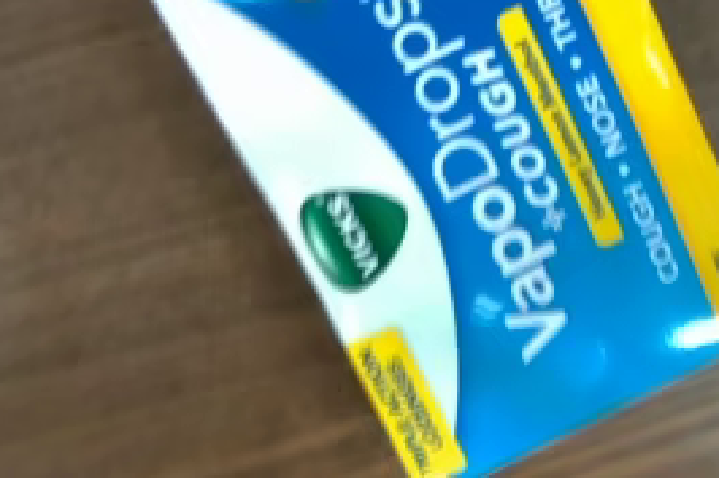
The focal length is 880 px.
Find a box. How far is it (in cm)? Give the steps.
Location: (420, 39)
Edges: (294, 245), (671, 56)
Apparent size = √((671 − 294)² + (245 − 56)²) = 422 px
Physical size ≈ 7.8 cm
Distance from the camera = focal length × physical size ÷ apparent size = 880 × 7.8 ÷ 422 = 16.3 cm
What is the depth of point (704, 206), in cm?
16.7
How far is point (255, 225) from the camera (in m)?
0.188
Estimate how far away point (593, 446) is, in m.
0.202
